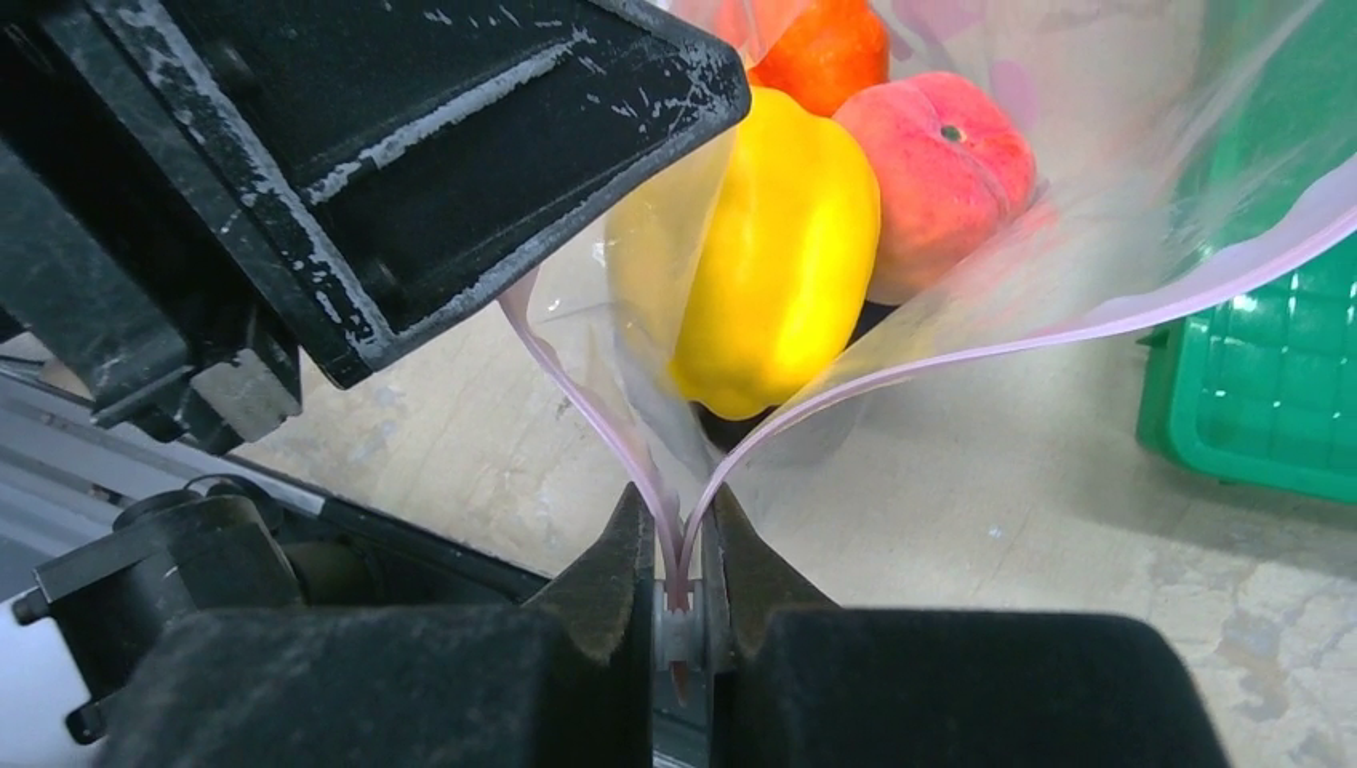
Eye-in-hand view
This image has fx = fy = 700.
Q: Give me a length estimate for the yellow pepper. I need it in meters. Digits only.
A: 0.084
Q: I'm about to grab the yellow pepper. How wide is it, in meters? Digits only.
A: 0.046
